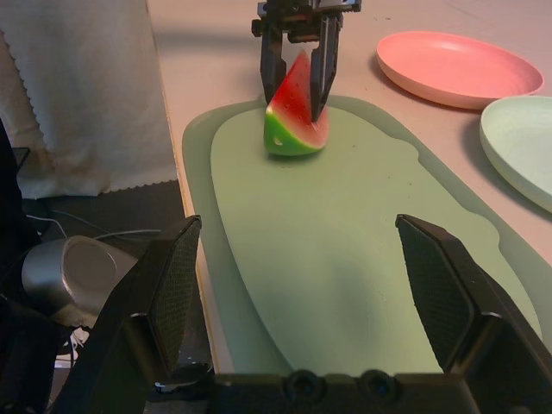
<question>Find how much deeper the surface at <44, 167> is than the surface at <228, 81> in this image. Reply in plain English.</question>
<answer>It's 0.683m deeper.</answer>
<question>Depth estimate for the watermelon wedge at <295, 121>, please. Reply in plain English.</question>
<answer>Close to 0.272m.</answer>
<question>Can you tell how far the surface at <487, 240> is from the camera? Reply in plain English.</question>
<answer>0.247m from the camera.</answer>
